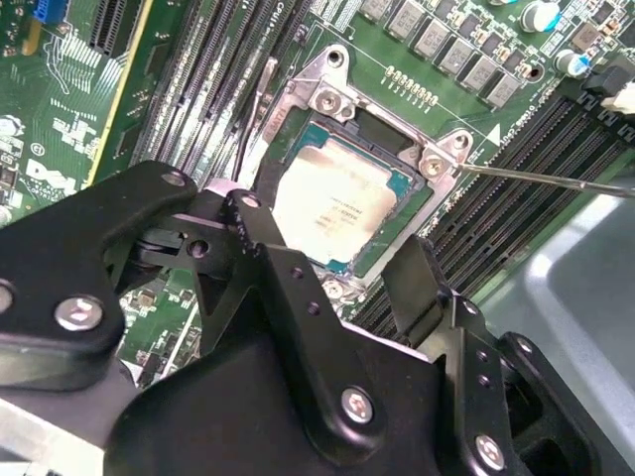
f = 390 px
camera to the point at (483, 421) distance pls
Answer in centimetres. -> Depth: 7.2 cm.
how far away is the point at (257, 314) from the camera in this shot
Answer in centimetres. -> 8.6 cm from the camera.
How far from the camera would you say the point at (70, 117) is in centimetres? -> It's about 14.6 cm away.
Depth-wise, the point at (585, 168) or the point at (45, 216): which comes first? -> The point at (45, 216), it seems.
What distance is the point at (121, 234) from the camera at in centimetres? -> Estimated at 7.8 cm.
